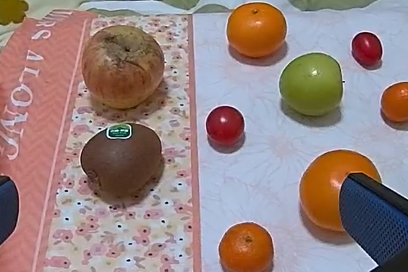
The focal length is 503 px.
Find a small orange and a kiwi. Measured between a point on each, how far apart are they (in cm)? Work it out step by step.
Small orange: pixel (245, 247), depth ≈ 30.1 cm
Kiwi: pixel (121, 161), depth ≈ 35.1 cm
Offset in the image plane ≈ 9.6 cm
Depth offset = 35.1 - 30.1 = 5.0 cm
Total distance = sqrt(offset in the image plane^2 + depth offset^2) = sqrt(9.6^2 + 5.0^2) = 10.8 cm
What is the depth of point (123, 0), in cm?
90.9
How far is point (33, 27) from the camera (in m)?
0.535
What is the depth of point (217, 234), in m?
0.338
